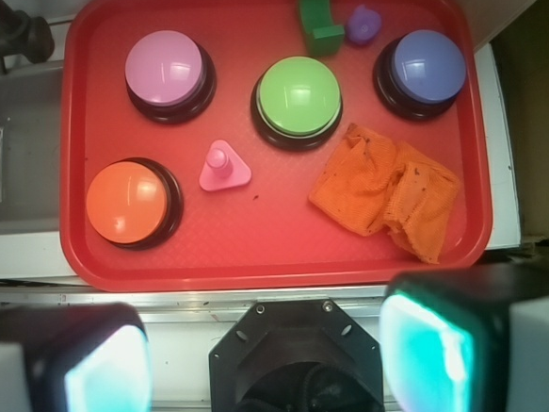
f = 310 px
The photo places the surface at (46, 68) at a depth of 32.3 cm.
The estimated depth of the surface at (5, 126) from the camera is 31.8 cm.
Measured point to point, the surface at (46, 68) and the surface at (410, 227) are 41.3 cm apart.
